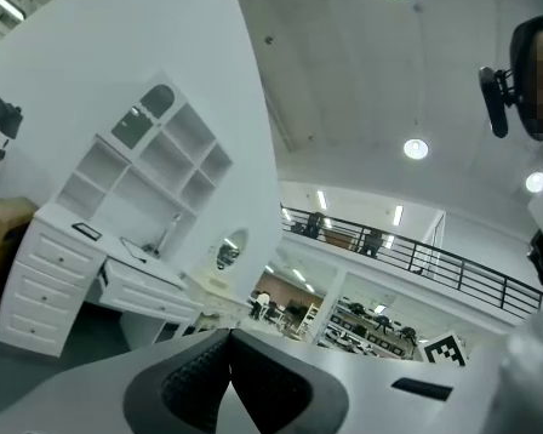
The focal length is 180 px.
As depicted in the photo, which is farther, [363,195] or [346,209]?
[346,209]

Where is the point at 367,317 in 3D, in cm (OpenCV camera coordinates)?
(215.0, 204.5, 351.6)

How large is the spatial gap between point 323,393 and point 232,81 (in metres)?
2.29

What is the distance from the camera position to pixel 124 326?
1089mm

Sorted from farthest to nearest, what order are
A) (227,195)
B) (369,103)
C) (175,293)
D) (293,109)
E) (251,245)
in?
(293,109)
(369,103)
(251,245)
(227,195)
(175,293)

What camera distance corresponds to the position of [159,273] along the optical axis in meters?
0.96

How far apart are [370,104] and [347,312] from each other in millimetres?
4938

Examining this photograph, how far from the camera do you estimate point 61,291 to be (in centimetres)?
45.3

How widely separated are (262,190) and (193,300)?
65.02 inches

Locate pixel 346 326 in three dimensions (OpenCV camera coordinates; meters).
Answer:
(1.765, 2.367, 3.672)

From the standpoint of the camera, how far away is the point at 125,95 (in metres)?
0.85

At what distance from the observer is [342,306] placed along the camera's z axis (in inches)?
150.30

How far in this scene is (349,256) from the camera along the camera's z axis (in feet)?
13.99

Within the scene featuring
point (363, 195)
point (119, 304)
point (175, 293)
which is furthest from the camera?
point (363, 195)

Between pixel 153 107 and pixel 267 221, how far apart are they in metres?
2.09

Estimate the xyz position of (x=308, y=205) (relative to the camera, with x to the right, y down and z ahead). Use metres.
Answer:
(1.429, -0.449, 7.223)

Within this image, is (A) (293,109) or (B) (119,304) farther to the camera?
(A) (293,109)

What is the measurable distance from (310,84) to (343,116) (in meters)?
1.20

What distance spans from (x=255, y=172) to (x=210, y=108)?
0.95 meters

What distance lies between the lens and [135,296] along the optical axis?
0.61 m

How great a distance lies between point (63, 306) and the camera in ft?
1.50

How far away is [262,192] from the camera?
2.53 m

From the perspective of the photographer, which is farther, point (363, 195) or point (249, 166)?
point (363, 195)
